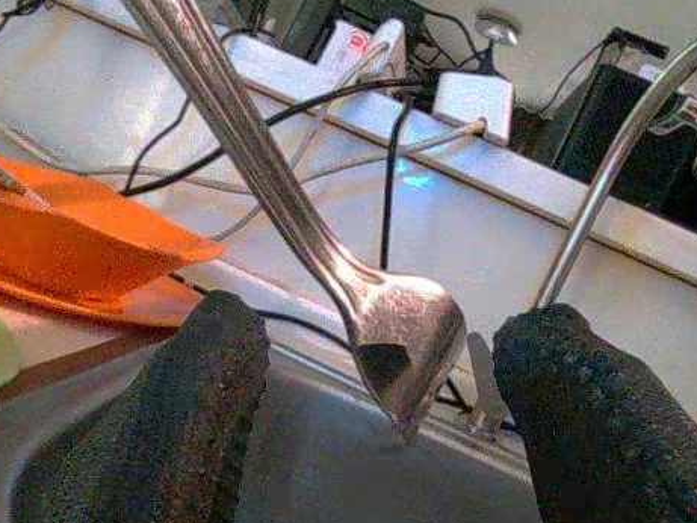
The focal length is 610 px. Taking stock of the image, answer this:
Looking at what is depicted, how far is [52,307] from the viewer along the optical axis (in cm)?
34.7

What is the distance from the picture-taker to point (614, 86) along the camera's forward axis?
2.013 ft

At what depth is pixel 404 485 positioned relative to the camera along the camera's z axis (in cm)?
46.6

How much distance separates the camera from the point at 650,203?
1.993ft

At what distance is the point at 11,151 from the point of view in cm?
57.0

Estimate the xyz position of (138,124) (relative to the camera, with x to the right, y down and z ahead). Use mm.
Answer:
(-197, -128, 569)

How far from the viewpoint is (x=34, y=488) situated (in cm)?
20.6

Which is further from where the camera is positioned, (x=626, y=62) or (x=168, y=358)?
(x=626, y=62)

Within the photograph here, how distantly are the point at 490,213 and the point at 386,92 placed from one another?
5.67 inches

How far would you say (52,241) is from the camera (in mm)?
336

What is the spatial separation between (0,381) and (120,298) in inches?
7.65

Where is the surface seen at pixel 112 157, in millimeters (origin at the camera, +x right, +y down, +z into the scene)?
(-223, -98, 572)

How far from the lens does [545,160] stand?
2.144ft

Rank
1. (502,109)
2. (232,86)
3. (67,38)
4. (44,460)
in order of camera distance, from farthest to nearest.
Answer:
1. (67,38)
2. (502,109)
3. (44,460)
4. (232,86)

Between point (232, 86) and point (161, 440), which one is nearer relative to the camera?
point (161, 440)

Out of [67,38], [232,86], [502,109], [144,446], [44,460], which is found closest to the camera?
[144,446]

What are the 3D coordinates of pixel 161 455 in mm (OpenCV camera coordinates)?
(-20, 21, 63)

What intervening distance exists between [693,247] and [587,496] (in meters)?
0.512

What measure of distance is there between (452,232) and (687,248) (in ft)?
0.648

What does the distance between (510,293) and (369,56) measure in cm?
24.6

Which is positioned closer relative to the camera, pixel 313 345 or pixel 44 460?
pixel 44 460

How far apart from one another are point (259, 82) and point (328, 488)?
0.356 meters

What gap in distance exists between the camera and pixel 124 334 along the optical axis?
0.366 m
